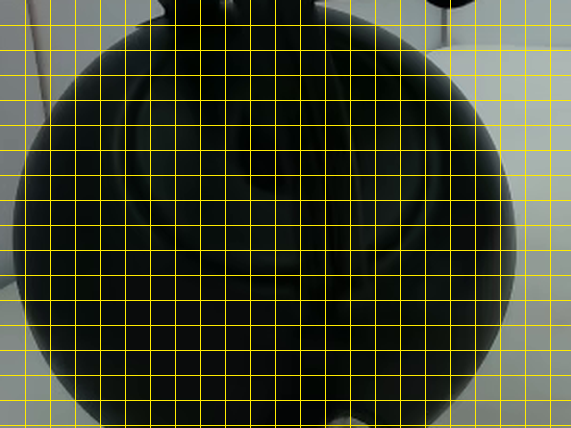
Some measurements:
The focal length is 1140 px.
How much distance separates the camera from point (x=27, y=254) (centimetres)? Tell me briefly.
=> Close to 26.0 centimetres.
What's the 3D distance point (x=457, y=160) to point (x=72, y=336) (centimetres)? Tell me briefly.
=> Approximately 9.5 centimetres.
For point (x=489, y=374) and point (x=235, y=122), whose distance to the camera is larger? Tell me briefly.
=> My answer is point (x=489, y=374).
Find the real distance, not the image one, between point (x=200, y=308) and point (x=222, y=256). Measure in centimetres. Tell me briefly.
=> Approximately 1.2 centimetres.
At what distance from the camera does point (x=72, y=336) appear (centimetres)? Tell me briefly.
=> 25.2 centimetres or so.
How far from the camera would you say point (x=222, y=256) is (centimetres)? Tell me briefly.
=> I'd say 24.2 centimetres.
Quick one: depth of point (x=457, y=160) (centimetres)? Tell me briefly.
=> It's about 26.0 centimetres away.
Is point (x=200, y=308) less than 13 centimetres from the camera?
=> no
